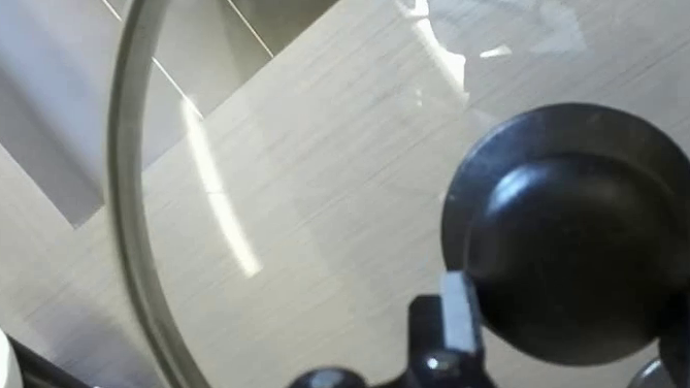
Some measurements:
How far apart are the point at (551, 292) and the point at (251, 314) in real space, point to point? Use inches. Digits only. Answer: 12.7
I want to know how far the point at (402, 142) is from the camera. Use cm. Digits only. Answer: 38.7
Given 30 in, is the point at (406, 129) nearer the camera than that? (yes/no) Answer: yes
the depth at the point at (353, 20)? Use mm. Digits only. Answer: 377
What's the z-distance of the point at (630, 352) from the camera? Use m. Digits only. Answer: 0.156
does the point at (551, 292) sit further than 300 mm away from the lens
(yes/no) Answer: no
